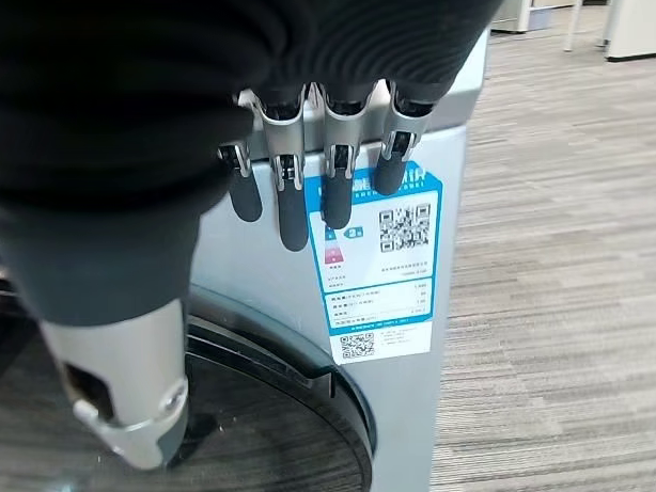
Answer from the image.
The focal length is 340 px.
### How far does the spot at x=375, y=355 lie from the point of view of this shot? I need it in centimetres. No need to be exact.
25 centimetres.

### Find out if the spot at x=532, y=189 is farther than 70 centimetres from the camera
Yes.

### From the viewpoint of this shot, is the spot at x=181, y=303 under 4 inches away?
Yes.

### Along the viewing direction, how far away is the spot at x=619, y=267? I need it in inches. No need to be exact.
36 inches.

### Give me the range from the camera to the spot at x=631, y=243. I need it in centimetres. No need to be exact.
97 centimetres.

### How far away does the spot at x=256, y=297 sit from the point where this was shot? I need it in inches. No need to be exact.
8 inches.

